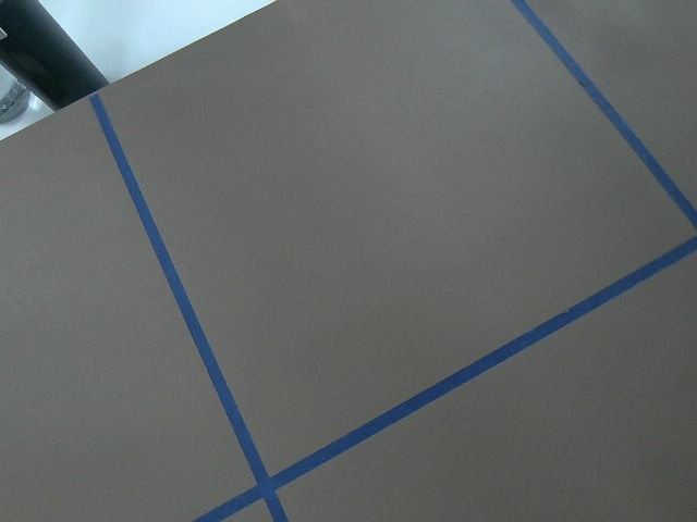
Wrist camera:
**Question:** How far is the spot at pixel [249, 356] away from the spot at pixel [204, 331] (cm)? Answer in a sentence.
**Answer:** The spot at pixel [249, 356] and the spot at pixel [204, 331] sit about 4.5 centimeters from each other.

**Question:** What distance is the spot at pixel [111, 392] from the camera at (cm)? Answer in a sentence.
**Answer:** The camera depth at the spot at pixel [111, 392] is 40.9 centimeters.

**Question:** Judging from the image, how far is the spot at pixel [472, 108] from the spot at pixel [111, 392] (cm)? Answer in a sentence.
**Answer:** Taking depth into account, the spot at pixel [472, 108] and the spot at pixel [111, 392] are 39.1 centimeters apart.

**Question:** depth of the spot at pixel [472, 108]
Measure in cm. Answer in a sentence.
**Answer:** The picture puts the spot at pixel [472, 108] at a depth of 45.4 centimeters.

